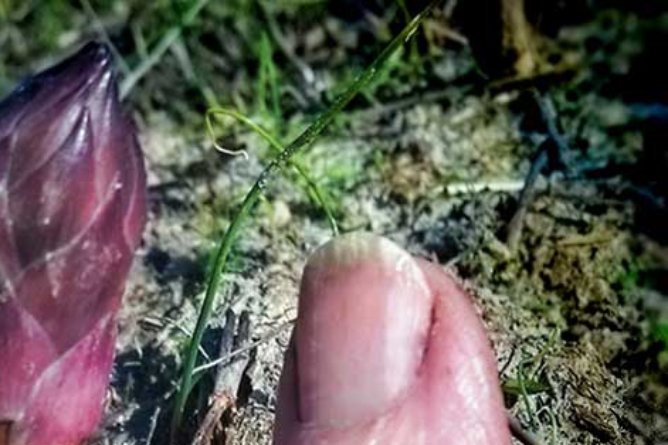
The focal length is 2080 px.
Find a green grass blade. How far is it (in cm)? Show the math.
Location: (278, 149)
Opposite edges: (209, 108), (339, 227)
Apparent size = sqrt((339 - 209)**2 + (227 - 108)**2) = 176 px
Real size ~ 2.2 cm
Distance = focal length * real size / apparent size = 2080 * 2.2 / 176 = 26.0 cm
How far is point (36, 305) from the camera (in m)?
0.20
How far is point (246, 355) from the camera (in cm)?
26.0
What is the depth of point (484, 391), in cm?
21.2
